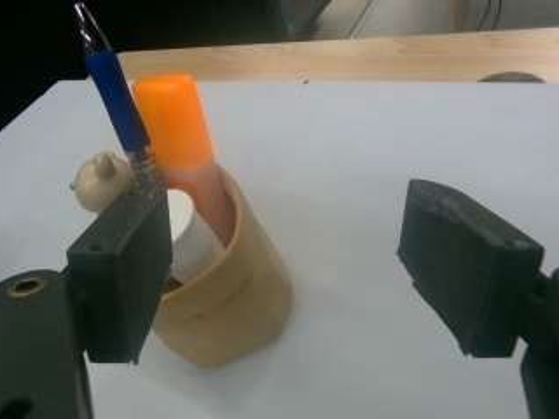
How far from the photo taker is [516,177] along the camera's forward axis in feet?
0.709

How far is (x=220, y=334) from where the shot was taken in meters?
0.164

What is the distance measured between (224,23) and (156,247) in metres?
1.371

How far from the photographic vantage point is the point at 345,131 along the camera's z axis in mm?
281

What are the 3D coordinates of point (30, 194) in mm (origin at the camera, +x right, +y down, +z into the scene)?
(-243, -14, 356)

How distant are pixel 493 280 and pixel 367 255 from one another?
13.8 cm

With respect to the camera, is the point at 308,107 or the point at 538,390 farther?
the point at 308,107

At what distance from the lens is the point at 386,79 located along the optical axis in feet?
1.117

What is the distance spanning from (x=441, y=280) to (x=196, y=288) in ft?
0.273

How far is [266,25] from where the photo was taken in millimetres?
1447

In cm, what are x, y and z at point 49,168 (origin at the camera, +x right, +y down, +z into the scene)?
(-23.6, -4.2, 37.6)

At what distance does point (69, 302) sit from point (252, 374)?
141 mm

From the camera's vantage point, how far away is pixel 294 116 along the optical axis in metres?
0.311

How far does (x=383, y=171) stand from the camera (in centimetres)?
24.6

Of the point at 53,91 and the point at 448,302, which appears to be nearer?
the point at 448,302

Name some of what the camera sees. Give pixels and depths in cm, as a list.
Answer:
- stiff orange marker (179,142): 15.0 cm
- tan pen pouch (227,288): 14.5 cm

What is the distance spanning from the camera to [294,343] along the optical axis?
0.627 ft

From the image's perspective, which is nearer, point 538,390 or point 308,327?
point 538,390
